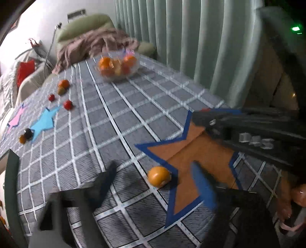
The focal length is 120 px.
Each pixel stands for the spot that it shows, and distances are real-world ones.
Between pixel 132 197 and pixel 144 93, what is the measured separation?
7.34 inches

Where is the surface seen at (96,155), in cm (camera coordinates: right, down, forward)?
(-7.6, 3.3, 14.1)

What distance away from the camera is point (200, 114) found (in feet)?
0.405

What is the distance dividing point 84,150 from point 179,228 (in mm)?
155

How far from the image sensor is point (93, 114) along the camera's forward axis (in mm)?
191

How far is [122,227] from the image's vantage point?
8.6 cm

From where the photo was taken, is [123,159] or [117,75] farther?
[117,75]

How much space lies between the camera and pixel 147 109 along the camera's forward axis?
194 millimetres

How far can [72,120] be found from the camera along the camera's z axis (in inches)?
7.24

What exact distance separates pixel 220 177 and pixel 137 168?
0.324 feet

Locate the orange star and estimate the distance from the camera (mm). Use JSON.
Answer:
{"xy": [194, 152], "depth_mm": 140}

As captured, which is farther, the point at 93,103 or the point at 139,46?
the point at 139,46

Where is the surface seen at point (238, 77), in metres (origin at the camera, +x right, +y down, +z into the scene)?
(0.406, -0.256, 0.418)

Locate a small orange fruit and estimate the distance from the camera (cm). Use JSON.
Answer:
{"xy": [158, 176], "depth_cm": 10.5}

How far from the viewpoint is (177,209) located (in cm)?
9.9

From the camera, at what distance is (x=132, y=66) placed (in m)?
0.245

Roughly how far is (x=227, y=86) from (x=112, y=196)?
668 millimetres

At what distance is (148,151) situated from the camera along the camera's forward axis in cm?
14.4

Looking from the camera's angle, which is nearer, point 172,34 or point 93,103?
point 93,103
